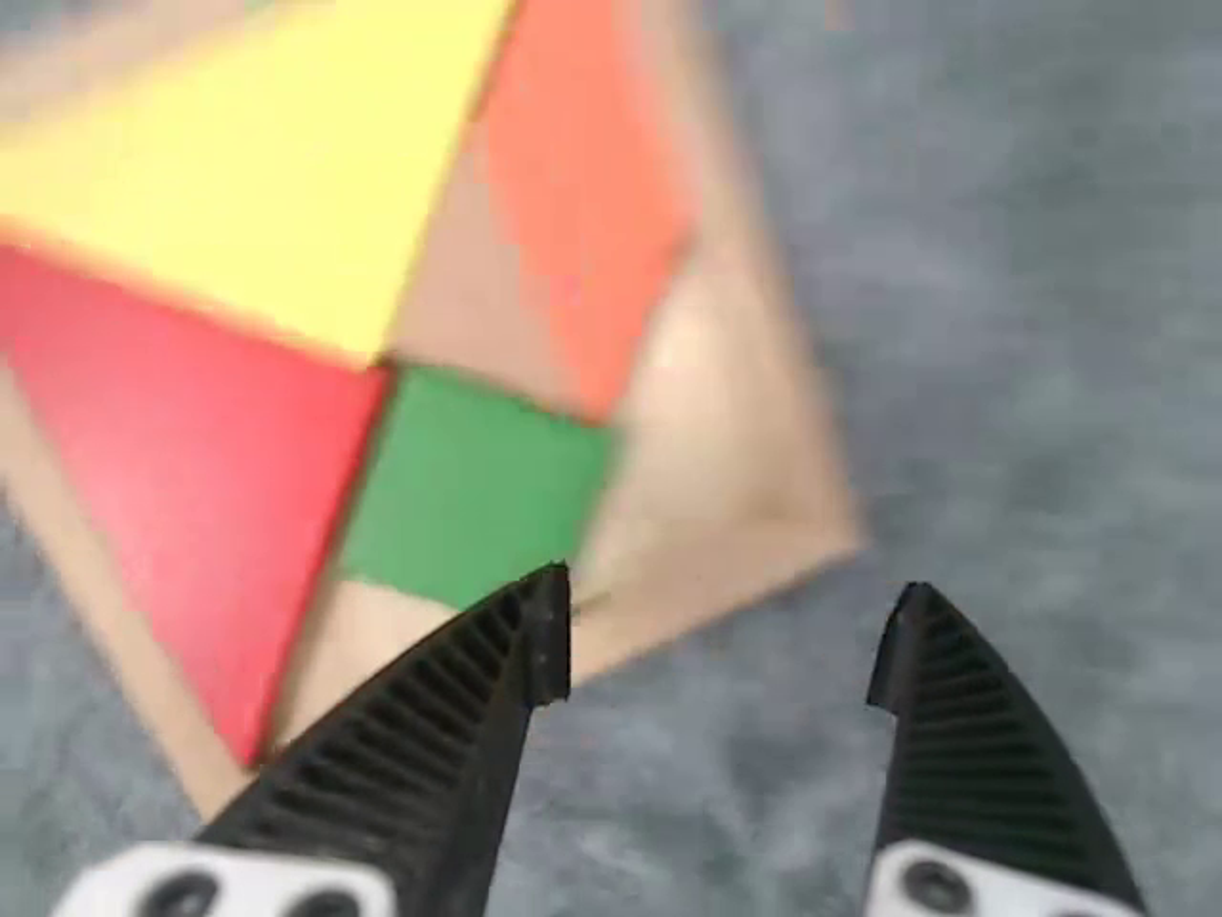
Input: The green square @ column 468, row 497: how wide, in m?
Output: 0.037 metres
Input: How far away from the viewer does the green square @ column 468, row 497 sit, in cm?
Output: 14.2 centimetres
